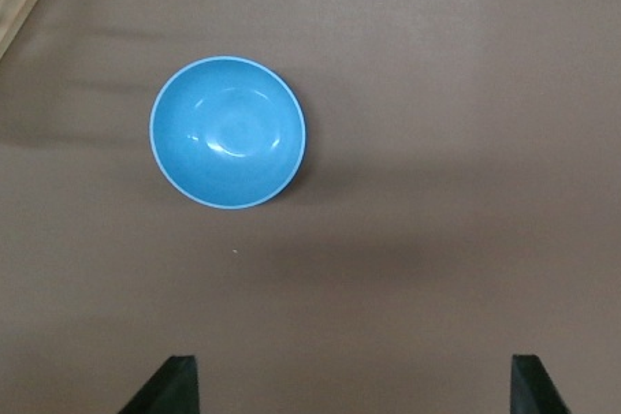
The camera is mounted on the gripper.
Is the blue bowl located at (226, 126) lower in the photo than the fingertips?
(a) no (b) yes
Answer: (a)
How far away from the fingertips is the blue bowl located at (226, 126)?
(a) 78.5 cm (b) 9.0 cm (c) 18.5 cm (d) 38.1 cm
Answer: (d)
